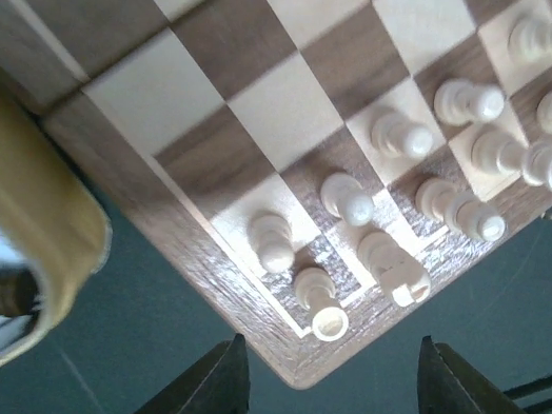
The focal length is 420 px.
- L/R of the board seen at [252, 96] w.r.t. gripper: Left.
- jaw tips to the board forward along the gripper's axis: 7 cm.
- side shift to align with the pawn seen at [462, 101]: 4 cm to the right.
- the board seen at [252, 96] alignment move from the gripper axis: 3 cm to the left; 5 cm up.
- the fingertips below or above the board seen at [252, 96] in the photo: Below.
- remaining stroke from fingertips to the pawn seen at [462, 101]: 8 cm.
